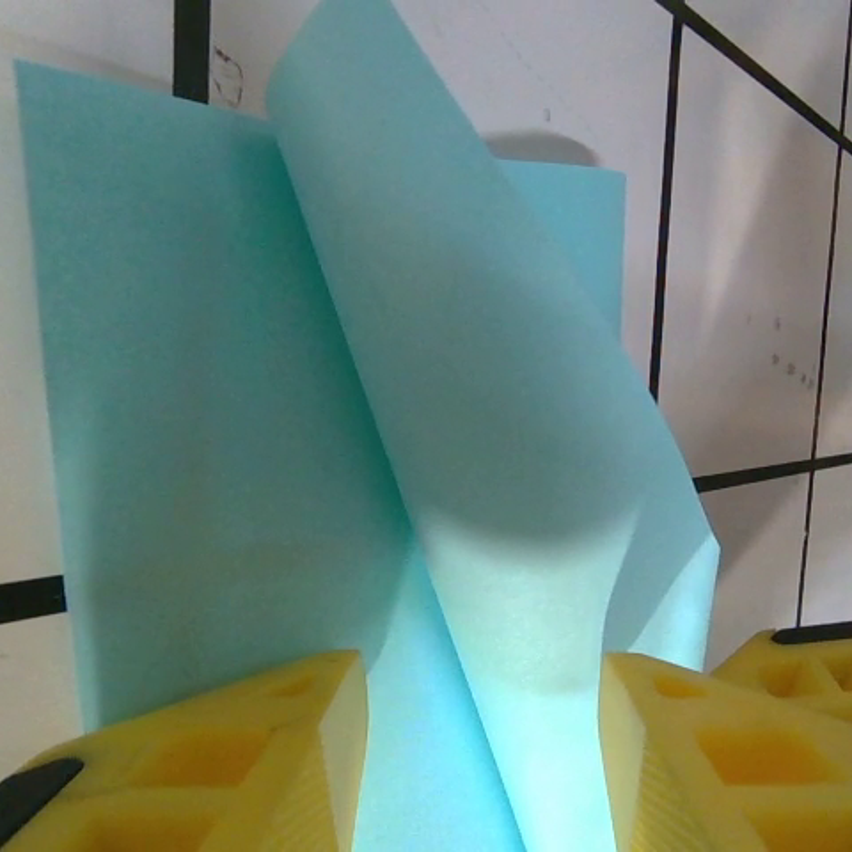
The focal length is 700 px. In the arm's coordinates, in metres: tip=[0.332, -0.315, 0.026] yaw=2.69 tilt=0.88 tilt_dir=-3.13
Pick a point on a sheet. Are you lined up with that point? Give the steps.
Sheet: pixel (260, 355)
Spot straight below the gripper: (400, 651)
Gap right in the image: about -0.021 m
Gap up in the image: about 0.044 m
Image right, in the arm's axes = (cos(yaw), sin(yaw)) = (cos(2.69), sin(2.69)) = (-0.900, 0.436)
Image up, in the arm's axes = (-sin(yaw), cos(yaw)) = (-0.436, -0.900)
Move = gap right * image right + gap up * image up = -0.021 * (-0.900, 0.436) + 0.044 * (-0.436, -0.900) = (0.000, -0.049) m
Goal = tip + move = (0.332, -0.315) + (0.000, -0.049) = (0.332, -0.364) m
Distance to move = sqrt(0.000^2 + (-0.049)^2) = 0.049 m
Lined up (within 0.02 m)? 0.049 >= 0.02, so no
